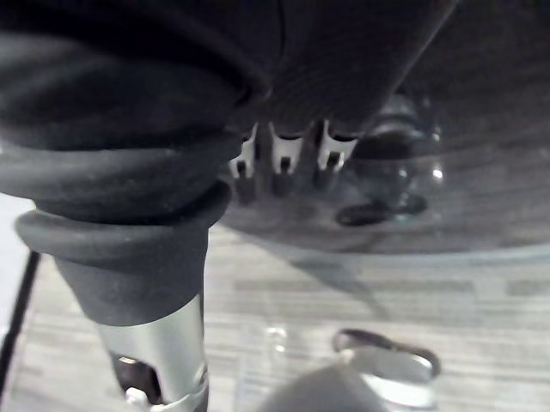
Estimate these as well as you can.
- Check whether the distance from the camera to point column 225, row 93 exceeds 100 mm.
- no
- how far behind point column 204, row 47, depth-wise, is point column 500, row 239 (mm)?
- 147 mm
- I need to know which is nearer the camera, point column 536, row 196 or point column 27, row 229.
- point column 27, row 229
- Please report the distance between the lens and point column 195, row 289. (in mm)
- 76 mm
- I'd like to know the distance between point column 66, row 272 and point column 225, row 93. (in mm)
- 61 mm
